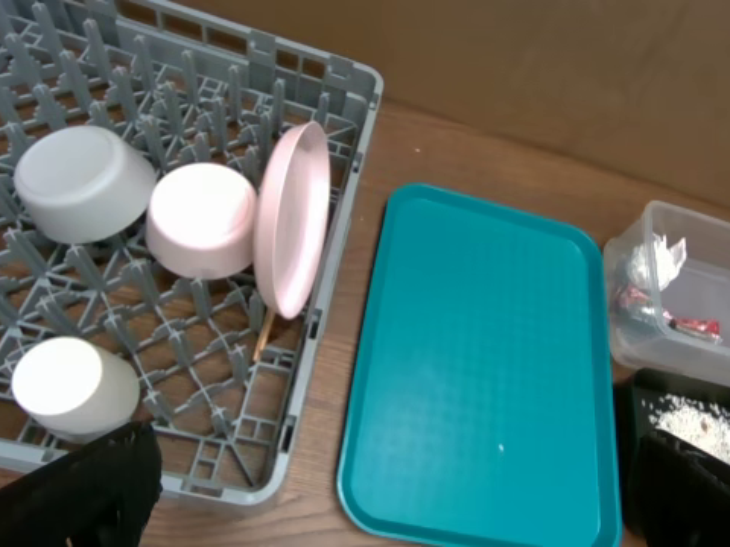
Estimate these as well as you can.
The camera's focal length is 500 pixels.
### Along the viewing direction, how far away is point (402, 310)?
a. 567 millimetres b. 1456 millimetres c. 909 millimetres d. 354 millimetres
a

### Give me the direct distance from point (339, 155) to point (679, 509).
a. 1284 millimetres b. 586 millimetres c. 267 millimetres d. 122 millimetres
b

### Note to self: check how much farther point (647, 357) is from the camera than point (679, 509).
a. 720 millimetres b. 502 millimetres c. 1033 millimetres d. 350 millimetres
b

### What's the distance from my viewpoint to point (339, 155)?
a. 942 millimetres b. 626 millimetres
b

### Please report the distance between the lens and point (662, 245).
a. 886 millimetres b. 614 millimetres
b

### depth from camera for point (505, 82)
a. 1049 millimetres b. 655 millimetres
b

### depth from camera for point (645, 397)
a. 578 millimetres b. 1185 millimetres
a

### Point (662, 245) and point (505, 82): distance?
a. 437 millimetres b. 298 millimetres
b

